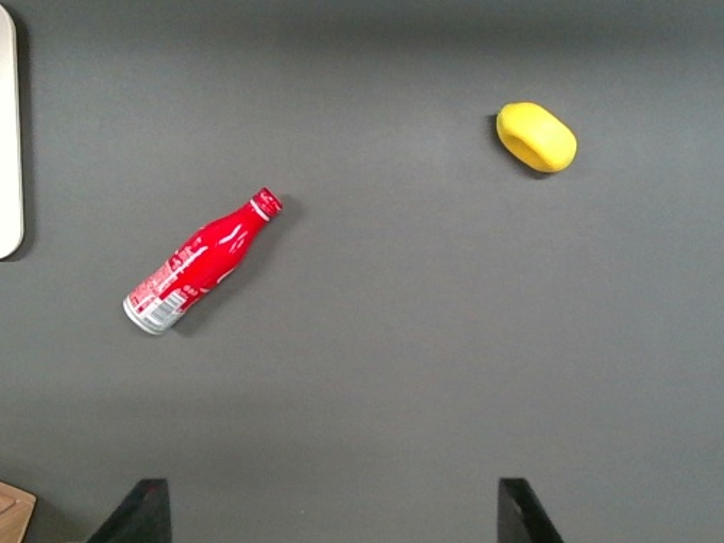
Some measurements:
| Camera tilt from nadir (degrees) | 3 |
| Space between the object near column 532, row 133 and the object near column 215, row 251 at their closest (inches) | 8.9 |
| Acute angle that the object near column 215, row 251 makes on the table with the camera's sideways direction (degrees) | 41 |
